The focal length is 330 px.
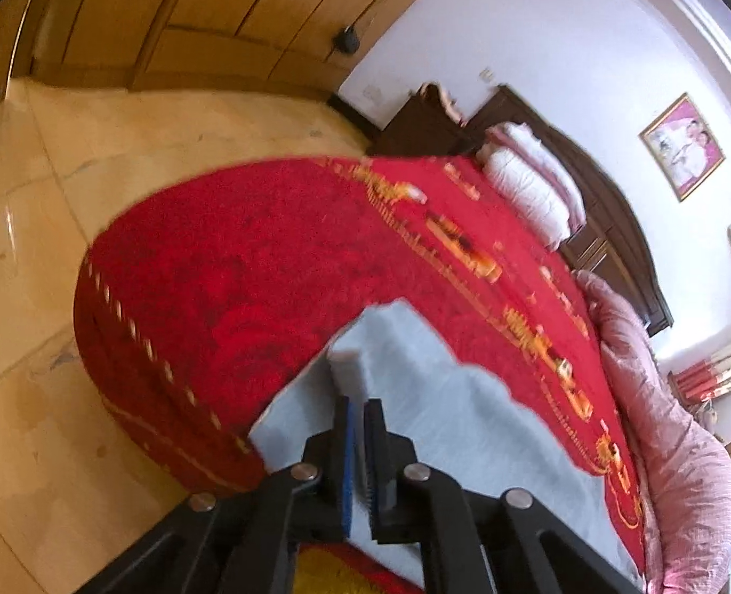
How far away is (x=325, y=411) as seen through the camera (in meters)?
0.155

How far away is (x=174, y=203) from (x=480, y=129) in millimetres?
2180

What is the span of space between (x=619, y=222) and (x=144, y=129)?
2.644 meters

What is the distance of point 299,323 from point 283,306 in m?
0.014

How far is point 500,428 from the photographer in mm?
210

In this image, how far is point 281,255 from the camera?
8.49 inches

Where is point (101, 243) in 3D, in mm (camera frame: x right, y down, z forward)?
(-183, -42, 170)

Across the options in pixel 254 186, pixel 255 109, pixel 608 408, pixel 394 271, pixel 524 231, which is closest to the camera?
pixel 254 186

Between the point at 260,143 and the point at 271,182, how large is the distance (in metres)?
1.210

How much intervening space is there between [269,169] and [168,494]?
20.15 inches

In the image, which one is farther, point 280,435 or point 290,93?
point 290,93

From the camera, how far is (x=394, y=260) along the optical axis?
0.303 meters

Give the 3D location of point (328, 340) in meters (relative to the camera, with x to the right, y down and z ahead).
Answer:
(-0.022, 0.026, 0.191)

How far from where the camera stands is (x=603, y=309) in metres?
1.193

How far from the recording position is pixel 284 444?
13.4cm

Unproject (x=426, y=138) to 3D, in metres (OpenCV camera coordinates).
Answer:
(0.358, -0.924, 1.720)

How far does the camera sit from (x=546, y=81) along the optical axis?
1584 millimetres

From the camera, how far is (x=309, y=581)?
0.153 m

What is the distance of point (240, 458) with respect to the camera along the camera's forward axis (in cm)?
14.4

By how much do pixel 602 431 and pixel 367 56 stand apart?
2.599 m

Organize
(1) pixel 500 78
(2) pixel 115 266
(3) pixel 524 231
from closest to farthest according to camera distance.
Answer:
(2) pixel 115 266
(3) pixel 524 231
(1) pixel 500 78

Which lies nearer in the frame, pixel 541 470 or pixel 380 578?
pixel 380 578
